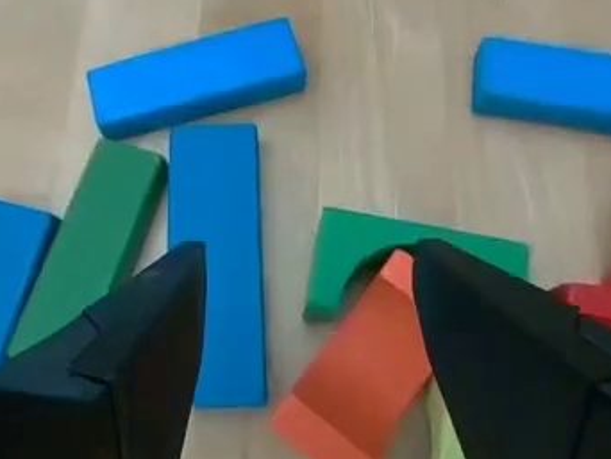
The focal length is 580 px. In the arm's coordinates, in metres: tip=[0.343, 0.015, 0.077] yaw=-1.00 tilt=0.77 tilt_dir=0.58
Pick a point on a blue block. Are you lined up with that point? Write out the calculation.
Blue block: at (222, 72)
Where the gripper would land if lowered vertically: (294, 341)
Error right in the image ≈ -0.023 m
Error up in the image ≈ 0.092 m
Image right, in the arm's axes = (cos(yaw), sin(yaw)) = (cos(-1.00), sin(-1.00)) = (0.540, -0.841)
Image up, in the arm's axes = (-sin(yaw), cos(yaw)) = (0.841, 0.540)
Move = error right × image right + error up × image up = -0.023 × (0.540, -0.841) + 0.092 × (0.841, 0.540) = (0.065, 0.069) m
New position = tip + move = (0.343, 0.015) + (0.065, 0.069) = (0.408, 0.084) m
Length of the move = √(0.065² + 0.069²) = 0.095 m
Lined up (within 0.02 m)? 0.095 ≥ 0.02, so no
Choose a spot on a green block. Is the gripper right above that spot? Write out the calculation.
Green block: at (115, 202)
Where the gripper would land if lowered vertically: (294, 341)
Error right in the image ≈ -0.058 m
Error up in the image ≈ 0.043 m
Image right, in the arm's axes = (cos(yaw), sin(yaw)) = (cos(-1.00), sin(-1.00)) = (0.540, -0.841)
Image up, in the arm's axes = (-sin(yaw), cos(yaw)) = (0.841, 0.540)
Move = error right × image right + error up × image up = -0.058 × (0.540, -0.841) + 0.043 × (0.841, 0.540) = (0.005, 0.072) m
New position = tip + move = (0.343, 0.015) + (0.005, 0.072) = (0.348, 0.087) m
Length of the move = √(0.005² + 0.072²) = 0.072 m
Lined up (within 0.02 m)? 0.072 ≥ 0.02, so no
